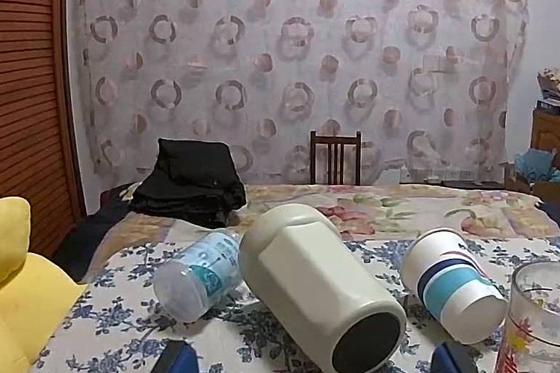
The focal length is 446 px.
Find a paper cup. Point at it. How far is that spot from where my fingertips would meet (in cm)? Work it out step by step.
Where the fingertips would meet: at (315, 350), depth: about 13.1 cm
Paper cup: at (454, 285), depth: about 32.5 cm
Forward = object depth - fingertip depth = 32.5 - 13.1 = 19.4 cm
Right of the fingertips: about 10.5 cm
Down from the fingertips: about 0.4 cm
Distance = sqrt(forward^2 + right^2 + down^2) = sqrt(19.4^2 + 10.5^2 + 0.4^2) = 22.1 cm
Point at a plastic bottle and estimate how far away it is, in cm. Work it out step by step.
Pixel: (200, 279)
Edge pixels: (183, 248), (220, 301)
Size in the image = sqrt((220 - 183)^2 + (301 - 248)^2) = 65 px
Actual size: about 5.3 cm
Depth = focal length * actual size / size in the image = 446 * 5.3 / 65 = 36.4 cm
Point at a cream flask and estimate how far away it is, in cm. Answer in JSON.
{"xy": [319, 290], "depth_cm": 28.7}
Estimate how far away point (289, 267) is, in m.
0.31
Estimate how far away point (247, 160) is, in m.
2.14
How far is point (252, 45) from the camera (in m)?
1.93
